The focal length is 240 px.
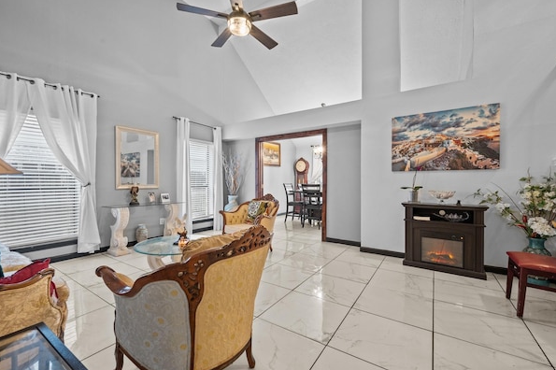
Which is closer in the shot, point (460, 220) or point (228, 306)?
point (228, 306)

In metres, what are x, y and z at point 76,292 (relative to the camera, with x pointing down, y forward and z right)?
(1.16, 2.51, -2.17)

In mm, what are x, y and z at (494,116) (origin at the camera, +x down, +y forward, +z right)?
(-883, 3221, 2786)

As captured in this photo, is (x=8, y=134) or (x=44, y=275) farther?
(x=8, y=134)

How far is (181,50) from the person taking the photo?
17.0 feet

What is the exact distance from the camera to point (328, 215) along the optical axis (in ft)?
15.9

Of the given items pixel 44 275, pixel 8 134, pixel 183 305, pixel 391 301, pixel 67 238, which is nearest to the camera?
pixel 183 305

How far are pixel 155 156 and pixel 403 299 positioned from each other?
15.1ft

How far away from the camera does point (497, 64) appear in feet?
10.5

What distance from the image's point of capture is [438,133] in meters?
3.55

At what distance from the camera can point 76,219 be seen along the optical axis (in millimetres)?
3666

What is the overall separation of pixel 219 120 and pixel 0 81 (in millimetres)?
3709

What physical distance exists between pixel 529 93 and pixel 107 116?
6009 millimetres

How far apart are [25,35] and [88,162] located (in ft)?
5.95

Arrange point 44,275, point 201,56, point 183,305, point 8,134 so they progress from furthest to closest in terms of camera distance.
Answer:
point 201,56, point 8,134, point 44,275, point 183,305

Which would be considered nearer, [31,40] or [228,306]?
[228,306]

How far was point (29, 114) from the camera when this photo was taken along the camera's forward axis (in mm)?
3213

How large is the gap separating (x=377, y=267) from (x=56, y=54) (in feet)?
18.2

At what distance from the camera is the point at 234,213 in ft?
14.6

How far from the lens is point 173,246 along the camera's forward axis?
2.54 metres

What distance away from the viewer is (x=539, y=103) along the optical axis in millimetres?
3019

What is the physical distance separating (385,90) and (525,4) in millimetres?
1684

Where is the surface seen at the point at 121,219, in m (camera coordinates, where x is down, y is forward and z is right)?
(0.56, 3.90, -2.58)
